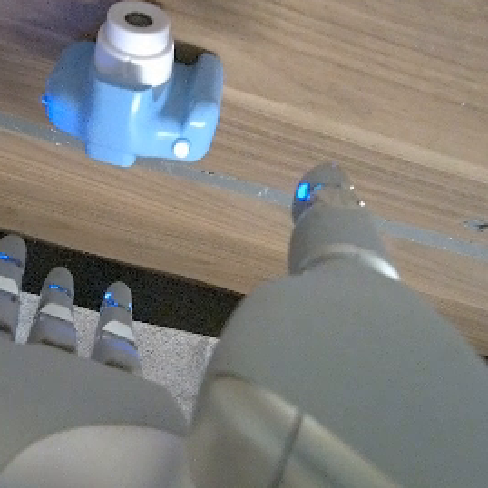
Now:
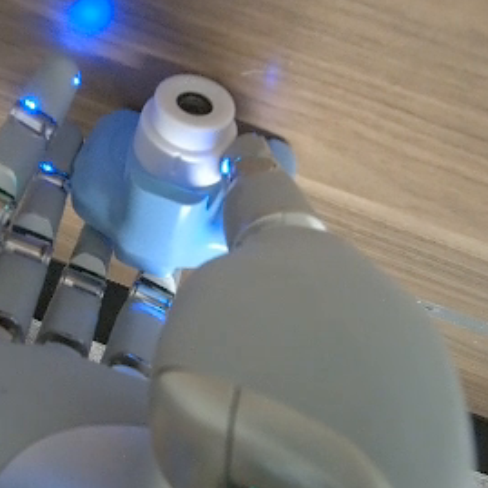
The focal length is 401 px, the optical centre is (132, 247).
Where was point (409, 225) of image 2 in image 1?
[310, 123]
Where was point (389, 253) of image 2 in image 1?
[301, 157]
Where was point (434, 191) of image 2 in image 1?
[322, 83]
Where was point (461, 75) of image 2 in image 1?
out of view
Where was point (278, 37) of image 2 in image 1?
out of view
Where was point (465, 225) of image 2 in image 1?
[349, 115]
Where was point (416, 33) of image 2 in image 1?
out of view
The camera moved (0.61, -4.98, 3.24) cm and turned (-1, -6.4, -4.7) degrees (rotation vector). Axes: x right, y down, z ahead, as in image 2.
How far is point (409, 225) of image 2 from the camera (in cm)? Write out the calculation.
Same point in image 1: (310, 123)
Lens distortion: small, but non-square pixels can throw off triangulation
Depth: about 18.1 cm
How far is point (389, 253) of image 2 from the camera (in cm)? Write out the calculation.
Same point in image 1: (301, 157)
Lens distortion: small, but non-square pixels can throw off triangulation
Depth: about 20.8 cm
